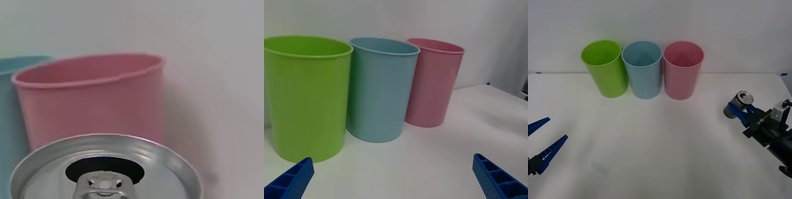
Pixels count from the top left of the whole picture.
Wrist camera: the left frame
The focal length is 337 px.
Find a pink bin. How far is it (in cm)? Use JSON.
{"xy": [93, 107], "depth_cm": 29.8}
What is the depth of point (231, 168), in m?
0.429
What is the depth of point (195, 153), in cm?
44.9
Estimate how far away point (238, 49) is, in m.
0.370
